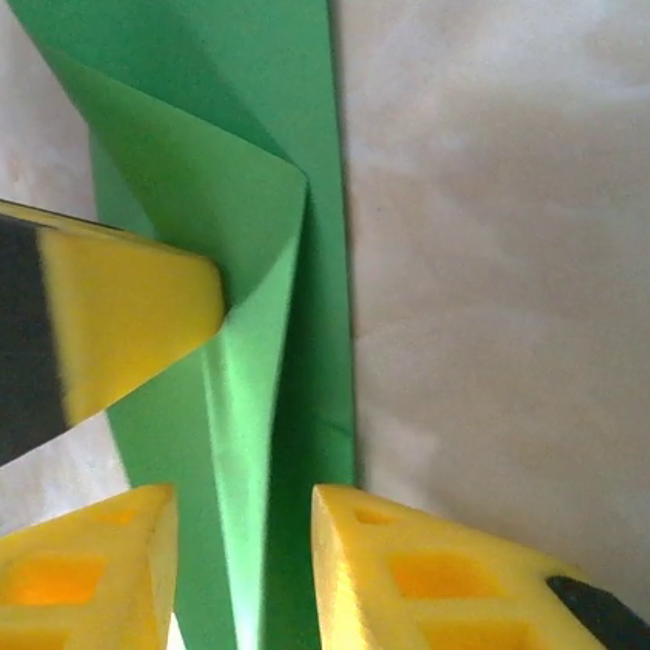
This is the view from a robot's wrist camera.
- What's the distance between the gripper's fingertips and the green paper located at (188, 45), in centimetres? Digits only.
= 9.5
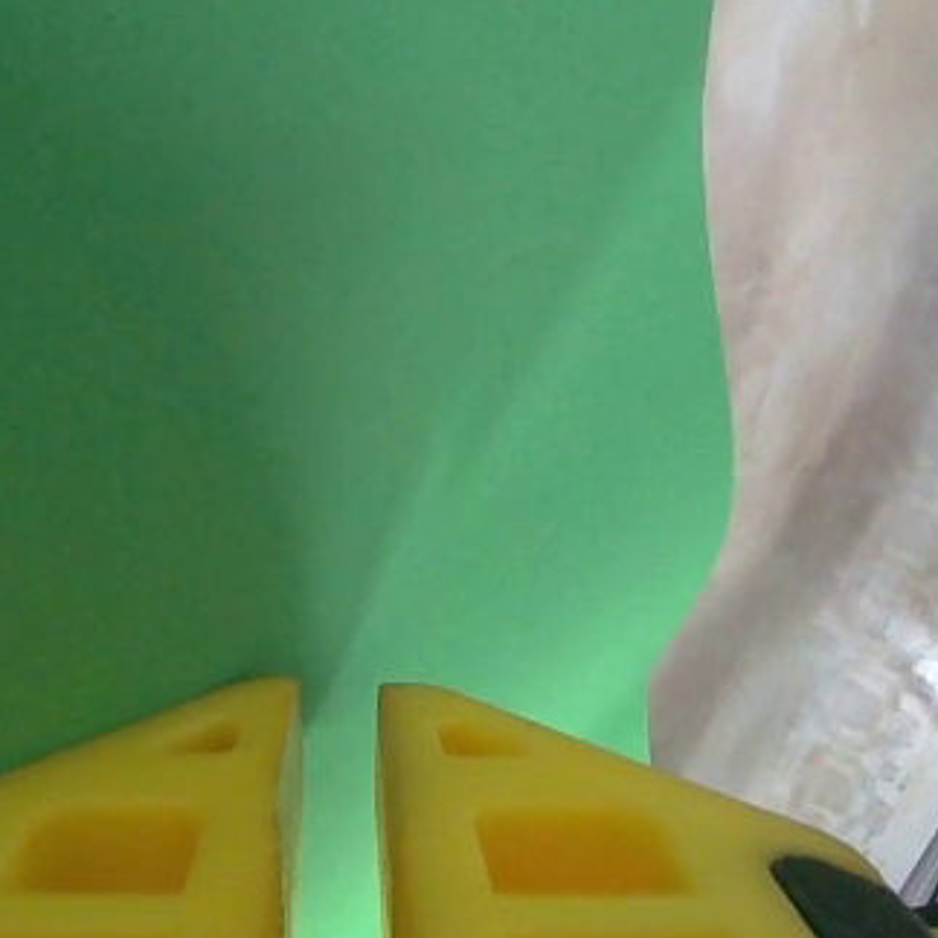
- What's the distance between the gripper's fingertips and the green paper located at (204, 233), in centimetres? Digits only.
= 4.6
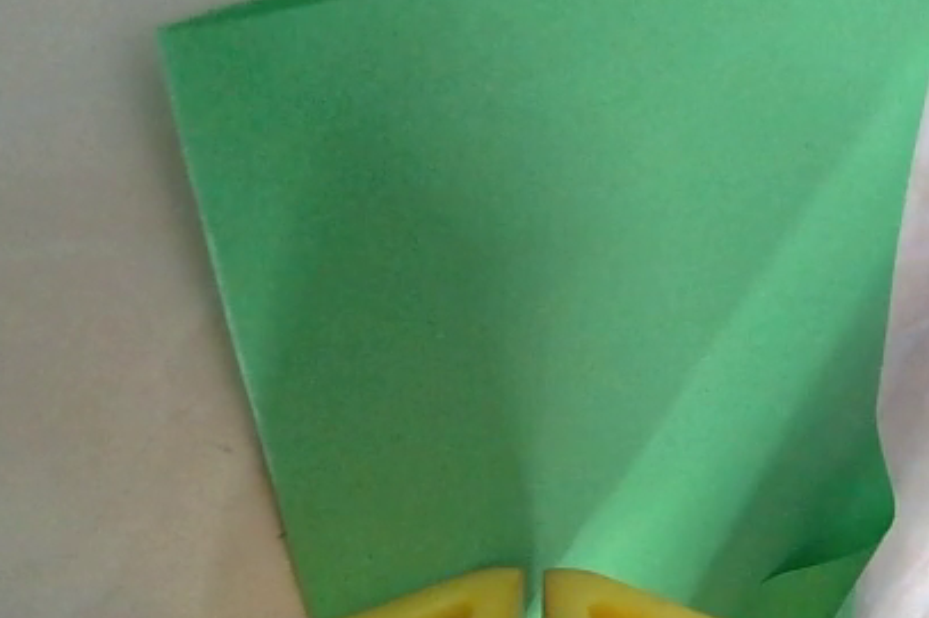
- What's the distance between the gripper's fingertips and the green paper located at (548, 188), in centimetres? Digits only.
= 4.6
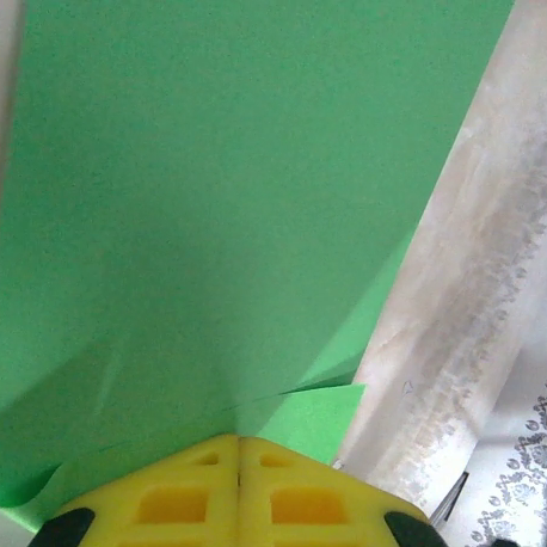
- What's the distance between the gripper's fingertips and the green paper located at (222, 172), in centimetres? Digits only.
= 5.8
